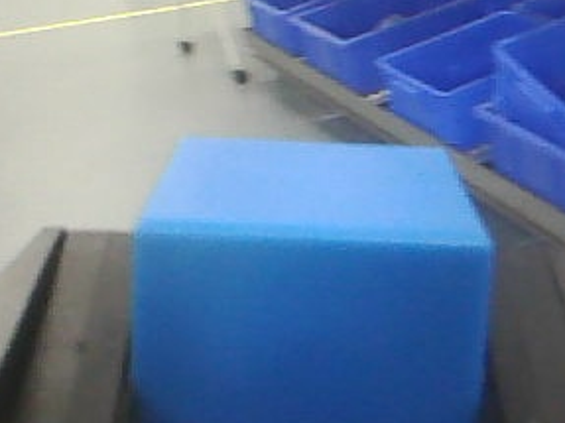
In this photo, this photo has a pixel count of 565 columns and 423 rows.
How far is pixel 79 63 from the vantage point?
356.4cm

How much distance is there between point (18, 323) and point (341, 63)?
7.813ft

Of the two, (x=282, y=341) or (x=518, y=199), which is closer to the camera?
(x=282, y=341)

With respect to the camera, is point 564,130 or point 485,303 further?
point 564,130

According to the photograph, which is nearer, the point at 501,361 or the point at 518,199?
the point at 501,361

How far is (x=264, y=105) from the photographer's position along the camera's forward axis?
10.004ft

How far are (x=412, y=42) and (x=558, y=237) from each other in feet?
2.552

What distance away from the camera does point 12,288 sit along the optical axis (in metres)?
0.102

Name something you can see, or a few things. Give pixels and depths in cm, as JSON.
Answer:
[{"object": "light blue block", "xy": [310, 359], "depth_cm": 9.6}]

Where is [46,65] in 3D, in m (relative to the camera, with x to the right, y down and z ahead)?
(-0.876, -0.539, 3.571)

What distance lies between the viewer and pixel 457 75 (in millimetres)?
2291

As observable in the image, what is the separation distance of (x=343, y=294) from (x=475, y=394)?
16 mm

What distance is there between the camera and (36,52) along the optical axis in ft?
12.242

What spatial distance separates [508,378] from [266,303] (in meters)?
0.023

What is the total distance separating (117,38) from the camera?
12.491 ft

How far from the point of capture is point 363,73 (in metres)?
2.407

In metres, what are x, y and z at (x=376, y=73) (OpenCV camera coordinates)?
(0.237, -0.344, 2.417)

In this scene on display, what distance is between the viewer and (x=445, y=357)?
0.094 m
